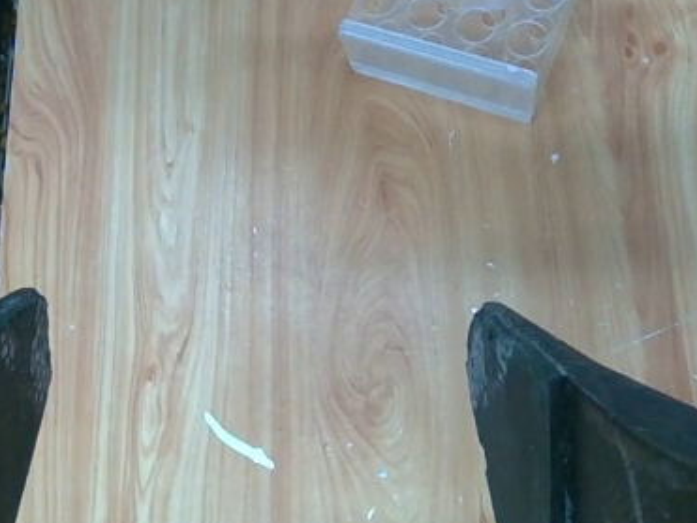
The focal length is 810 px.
Quick one: pixel (301, 505) or pixel (34, 168), which is farther out from the camera?
My answer is pixel (34, 168).
Could you estimate how far pixel (278, 397) is from the camera?
31.0 cm or so.
How far off is pixel (346, 142) from whoever took this picture?
I'd say 32.6 cm.
What's the camera depth reading for pixel (170, 397)?
Its depth is about 31.7 cm.
Say whether pixel (675, 345) is located less than 66 cm from the camera that shot this. Return a boolean.
true
